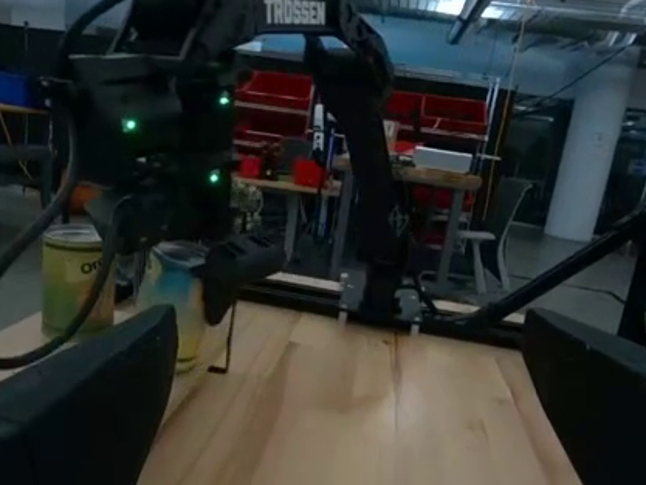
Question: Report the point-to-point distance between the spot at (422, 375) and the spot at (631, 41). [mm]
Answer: 6061 mm.

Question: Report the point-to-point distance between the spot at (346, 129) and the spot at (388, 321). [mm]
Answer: 296 mm.

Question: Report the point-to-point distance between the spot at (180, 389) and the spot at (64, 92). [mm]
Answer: 252 mm.

